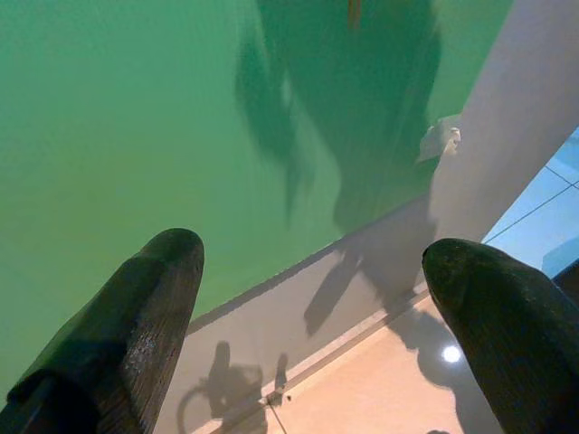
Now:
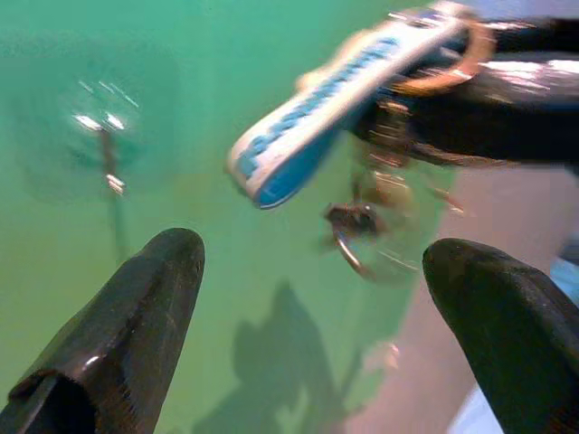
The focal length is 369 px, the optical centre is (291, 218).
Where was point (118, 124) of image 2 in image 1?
out of view
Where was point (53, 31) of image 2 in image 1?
out of view
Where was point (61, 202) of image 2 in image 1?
out of view
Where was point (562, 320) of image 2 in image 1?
on the gripper
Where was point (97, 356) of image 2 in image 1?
on the gripper
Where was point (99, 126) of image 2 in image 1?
out of view
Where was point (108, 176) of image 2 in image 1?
out of view
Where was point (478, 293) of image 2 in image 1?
on the gripper
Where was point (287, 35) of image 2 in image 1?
out of view
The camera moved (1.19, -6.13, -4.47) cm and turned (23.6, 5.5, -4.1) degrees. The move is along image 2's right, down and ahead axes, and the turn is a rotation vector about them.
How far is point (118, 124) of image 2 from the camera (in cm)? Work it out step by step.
In image 1: out of view, so can't triangulate
Depth ≈ 13.9 cm
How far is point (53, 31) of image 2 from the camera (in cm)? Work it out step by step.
In image 1: out of view, so can't triangulate
Depth ≈ 11.5 cm
